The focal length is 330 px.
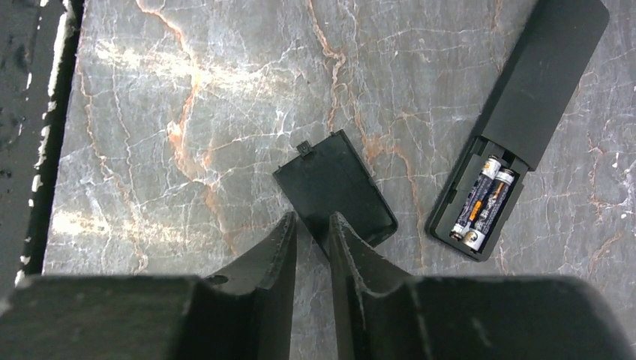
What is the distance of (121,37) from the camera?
137 mm

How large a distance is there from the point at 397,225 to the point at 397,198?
0.014 metres

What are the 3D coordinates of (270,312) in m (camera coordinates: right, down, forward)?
(-0.009, 0.026, 0.063)

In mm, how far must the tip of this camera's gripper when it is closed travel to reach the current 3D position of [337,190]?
17

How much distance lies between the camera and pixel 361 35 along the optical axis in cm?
15.8

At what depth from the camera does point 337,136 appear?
153mm

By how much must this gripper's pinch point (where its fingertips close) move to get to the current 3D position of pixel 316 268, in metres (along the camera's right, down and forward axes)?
(0.001, 0.026, 0.008)

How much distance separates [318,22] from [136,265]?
0.139m

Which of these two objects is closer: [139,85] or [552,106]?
[139,85]

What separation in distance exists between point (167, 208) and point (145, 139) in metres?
0.032

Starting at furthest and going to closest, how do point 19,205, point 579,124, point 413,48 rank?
1. point 579,124
2. point 413,48
3. point 19,205

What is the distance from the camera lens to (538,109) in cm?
16.3

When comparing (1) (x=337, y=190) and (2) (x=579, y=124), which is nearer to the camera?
(1) (x=337, y=190)

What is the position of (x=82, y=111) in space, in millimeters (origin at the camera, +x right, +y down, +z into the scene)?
(-99, -29, 136)

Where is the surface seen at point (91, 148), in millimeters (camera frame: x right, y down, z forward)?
(-96, -14, 137)

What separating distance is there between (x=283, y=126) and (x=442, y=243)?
102mm

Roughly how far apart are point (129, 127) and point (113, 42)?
0.036m

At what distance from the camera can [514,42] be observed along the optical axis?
174 millimetres

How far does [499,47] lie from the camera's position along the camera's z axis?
6.78 inches

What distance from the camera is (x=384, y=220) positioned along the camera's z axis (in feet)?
0.514

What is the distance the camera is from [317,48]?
0.154 m

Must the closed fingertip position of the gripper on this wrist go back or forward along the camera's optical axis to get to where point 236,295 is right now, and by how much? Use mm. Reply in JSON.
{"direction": "back", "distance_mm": 107}

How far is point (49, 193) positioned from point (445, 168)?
0.602ft

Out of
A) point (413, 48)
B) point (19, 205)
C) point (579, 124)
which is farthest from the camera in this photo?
point (579, 124)

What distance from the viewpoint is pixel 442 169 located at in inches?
6.65

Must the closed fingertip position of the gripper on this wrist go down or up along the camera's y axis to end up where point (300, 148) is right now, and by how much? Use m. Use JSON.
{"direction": "up", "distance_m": 0.032}

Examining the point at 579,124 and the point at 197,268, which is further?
the point at 579,124
